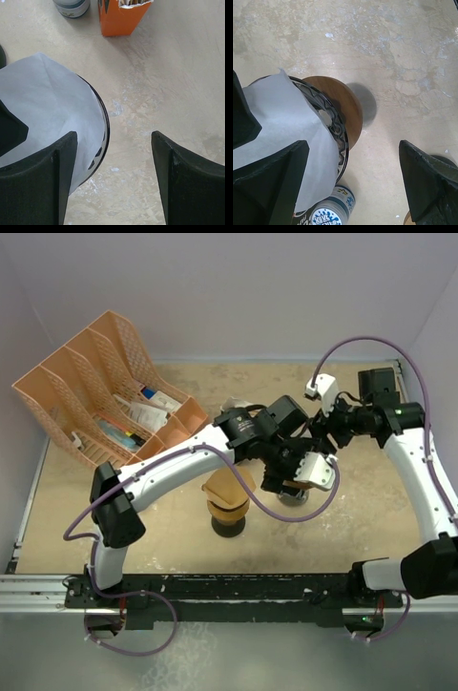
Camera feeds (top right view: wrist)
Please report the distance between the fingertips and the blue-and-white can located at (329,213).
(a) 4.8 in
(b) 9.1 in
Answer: b
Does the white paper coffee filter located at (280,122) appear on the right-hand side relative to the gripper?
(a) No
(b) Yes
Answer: a
